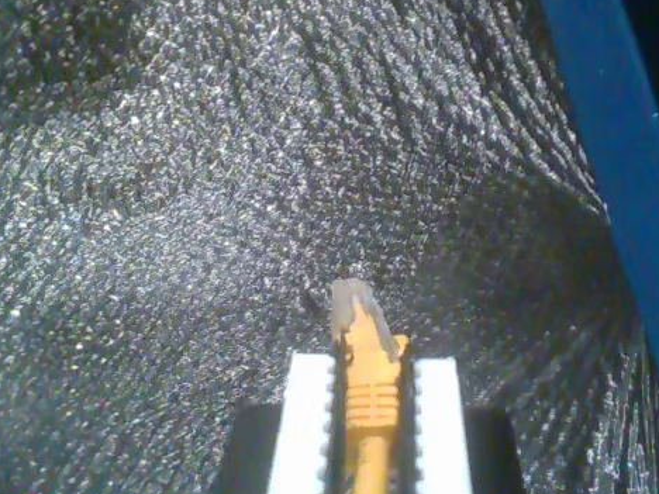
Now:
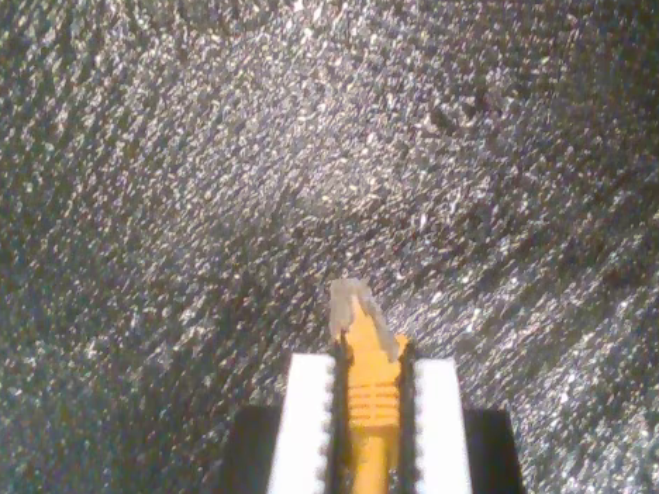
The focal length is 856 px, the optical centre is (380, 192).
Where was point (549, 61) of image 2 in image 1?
[402, 259]
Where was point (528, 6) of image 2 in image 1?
[388, 211]
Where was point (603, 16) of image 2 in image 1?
[447, 225]
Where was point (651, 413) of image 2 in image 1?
out of view
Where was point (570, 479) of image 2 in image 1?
out of view
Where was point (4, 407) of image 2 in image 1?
out of view
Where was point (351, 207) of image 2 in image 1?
[223, 375]
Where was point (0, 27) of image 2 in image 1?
out of view
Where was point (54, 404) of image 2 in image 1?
out of view
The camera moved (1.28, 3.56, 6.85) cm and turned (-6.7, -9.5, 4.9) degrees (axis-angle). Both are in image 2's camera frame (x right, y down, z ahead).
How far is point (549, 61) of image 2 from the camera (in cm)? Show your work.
Match in image 1: (402, 259)
Lens distortion: small
With the camera's turn undone = (402, 259) rotated by (6.7, 9.5, -4.9) degrees = (547, 151)
Parallax in y = 151 - 61 = 90 px
Pixels from centre = 151 - 192 = -41 px
Depth = (focal length * move down - pixels from centre * move ahead) / parallax = (856 * 3.56 - (-41) * 6.85) / 90 = (3047.36 - (-280.85)) / 90 = 3328.21 / 90 = 37.0 cm
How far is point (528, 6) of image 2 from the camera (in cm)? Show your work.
Match in image 1: (388, 211)
Lens distortion: small
With the camera's turn undone = (388, 211) rotated by (6.7, 9.5, -4.9) degrees = (529, 103)
Parallax in y = 103 - 6 = 97 px
Pixels from centre = 103 - 192 = -89 px
Depth = (focal length * move down - pixels from centre * move ahead) / parallax = (856 * 3.56 - (-89) * 6.85) / 97 = (3047.36 - (-609.65)) / 97 = 3657.01 / 97 = 37.7 cm
